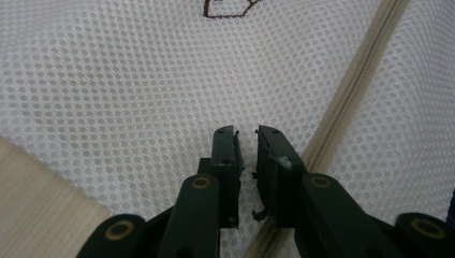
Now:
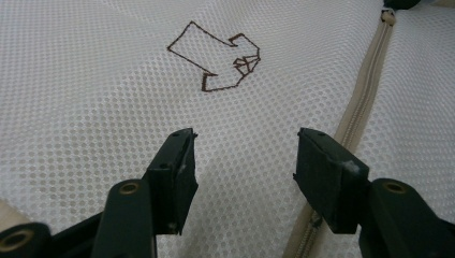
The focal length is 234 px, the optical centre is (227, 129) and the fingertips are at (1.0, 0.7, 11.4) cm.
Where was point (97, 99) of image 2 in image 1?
[81, 14]
